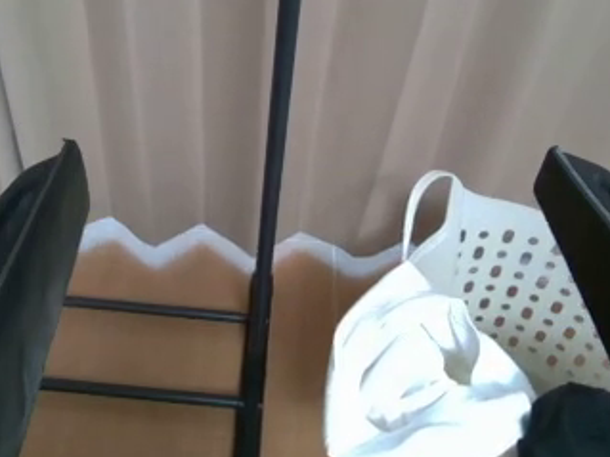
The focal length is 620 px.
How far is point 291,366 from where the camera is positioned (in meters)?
1.057

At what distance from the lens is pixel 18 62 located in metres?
0.921

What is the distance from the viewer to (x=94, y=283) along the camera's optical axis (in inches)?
44.55

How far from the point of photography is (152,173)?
108.4cm

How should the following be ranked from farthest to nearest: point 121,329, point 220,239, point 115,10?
point 220,239, point 121,329, point 115,10

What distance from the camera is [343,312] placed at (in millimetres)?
1160

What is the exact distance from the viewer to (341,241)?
125.8 cm

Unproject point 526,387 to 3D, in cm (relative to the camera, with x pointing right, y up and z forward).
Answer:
(24.4, -17.4, 70.9)

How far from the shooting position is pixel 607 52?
966 mm

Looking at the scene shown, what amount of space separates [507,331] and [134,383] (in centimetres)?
59.9

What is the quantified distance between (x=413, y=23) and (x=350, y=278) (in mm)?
509

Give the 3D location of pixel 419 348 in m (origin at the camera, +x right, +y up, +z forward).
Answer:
(0.125, -0.130, 0.695)

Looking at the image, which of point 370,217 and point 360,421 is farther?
point 370,217

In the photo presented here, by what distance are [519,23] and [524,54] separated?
0.049 meters

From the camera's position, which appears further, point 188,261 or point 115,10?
point 188,261

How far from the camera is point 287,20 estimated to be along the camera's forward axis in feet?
2.033

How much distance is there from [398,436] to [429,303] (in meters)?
0.152

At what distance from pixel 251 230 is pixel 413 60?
444 millimetres

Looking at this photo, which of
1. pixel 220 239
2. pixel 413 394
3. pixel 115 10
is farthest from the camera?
pixel 220 239

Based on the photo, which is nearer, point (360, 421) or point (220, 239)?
point (360, 421)

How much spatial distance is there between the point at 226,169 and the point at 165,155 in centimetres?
11.6

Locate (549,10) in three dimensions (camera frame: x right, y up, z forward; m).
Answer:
(0.352, 0.315, 0.903)

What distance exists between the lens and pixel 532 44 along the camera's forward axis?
94.1 cm
